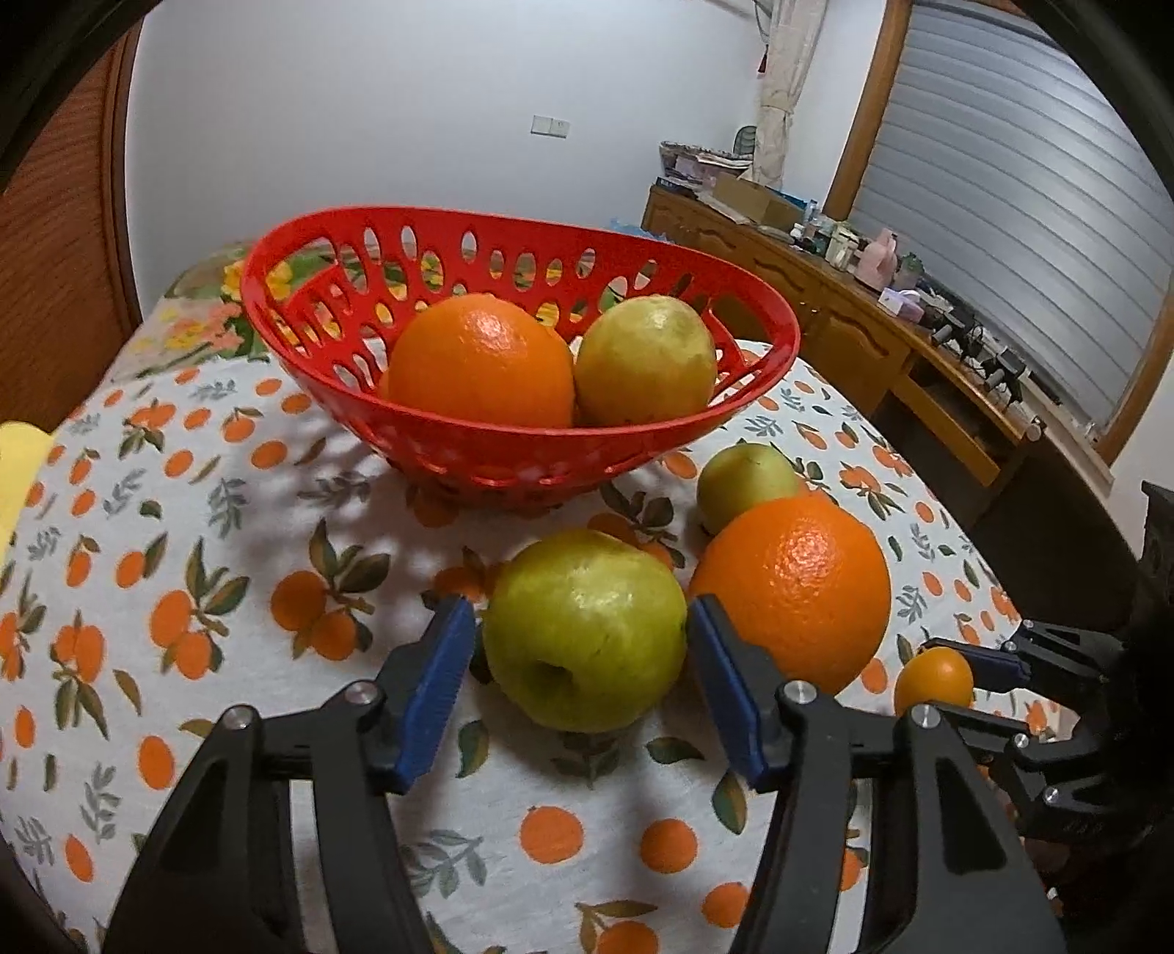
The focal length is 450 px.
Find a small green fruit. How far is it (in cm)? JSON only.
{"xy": [745, 481], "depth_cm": 18.6}
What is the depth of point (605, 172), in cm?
176.6
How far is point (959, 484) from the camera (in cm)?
109.9
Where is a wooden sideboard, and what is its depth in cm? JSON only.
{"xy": [881, 331], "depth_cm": 105.4}
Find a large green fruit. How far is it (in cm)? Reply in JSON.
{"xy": [584, 632], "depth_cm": 10.9}
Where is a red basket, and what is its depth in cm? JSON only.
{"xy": [514, 456], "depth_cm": 12.1}
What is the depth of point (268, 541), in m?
0.160
